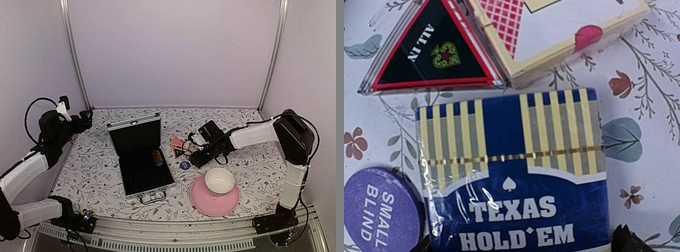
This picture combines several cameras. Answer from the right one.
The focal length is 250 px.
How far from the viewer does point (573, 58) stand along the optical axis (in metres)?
0.093

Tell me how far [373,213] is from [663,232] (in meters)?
0.136

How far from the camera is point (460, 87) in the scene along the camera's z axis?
103mm

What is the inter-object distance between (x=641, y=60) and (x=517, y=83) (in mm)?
60

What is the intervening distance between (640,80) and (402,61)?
0.109 metres

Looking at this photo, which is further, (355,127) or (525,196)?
(355,127)

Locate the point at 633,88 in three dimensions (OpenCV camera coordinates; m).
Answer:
(0.054, -0.016, 0.099)

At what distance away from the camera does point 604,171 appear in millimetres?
78

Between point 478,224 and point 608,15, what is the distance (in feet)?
0.293

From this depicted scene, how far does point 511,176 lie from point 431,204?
1.19 inches

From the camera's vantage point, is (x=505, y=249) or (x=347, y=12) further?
(x=347, y=12)

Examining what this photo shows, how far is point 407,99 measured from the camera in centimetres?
10.5

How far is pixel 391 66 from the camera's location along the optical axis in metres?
0.103

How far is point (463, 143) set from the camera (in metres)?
0.082

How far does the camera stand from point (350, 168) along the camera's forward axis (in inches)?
4.12

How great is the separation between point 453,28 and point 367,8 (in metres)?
0.061

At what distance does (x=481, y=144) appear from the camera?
0.266 feet

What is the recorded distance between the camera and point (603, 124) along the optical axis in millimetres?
99

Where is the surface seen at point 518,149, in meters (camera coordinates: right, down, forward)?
(0.002, 0.008, 0.080)

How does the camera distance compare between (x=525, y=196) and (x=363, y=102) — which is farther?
(x=363, y=102)

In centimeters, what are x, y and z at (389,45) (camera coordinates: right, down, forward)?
(-6.1, -3.9, 10.8)
